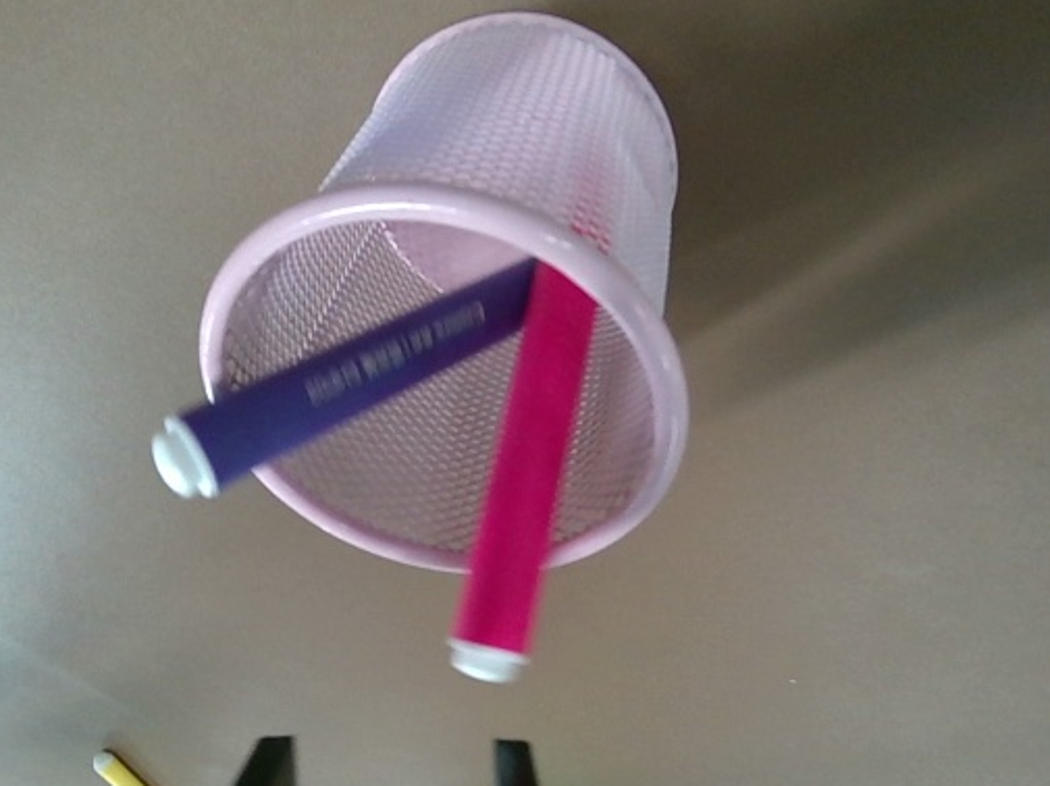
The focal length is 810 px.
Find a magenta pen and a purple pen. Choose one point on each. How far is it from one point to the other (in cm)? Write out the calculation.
Magenta pen: pixel (525, 491), depth ≈ 14.9 cm
Purple pen: pixel (364, 371), depth ≈ 15.0 cm
Gap in the image plane ≈ 3.7 cm
Depth gap = 15.0 − 14.9 = 0.1 cm
Total distance = √(gap in the image plane² + depth gap²) = √(3.7² + 0.1²) = 3.7 cm
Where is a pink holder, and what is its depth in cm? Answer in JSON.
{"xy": [558, 107], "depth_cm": 15.2}
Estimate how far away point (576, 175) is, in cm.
13.6
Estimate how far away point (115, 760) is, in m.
0.605
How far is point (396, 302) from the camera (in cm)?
20.3
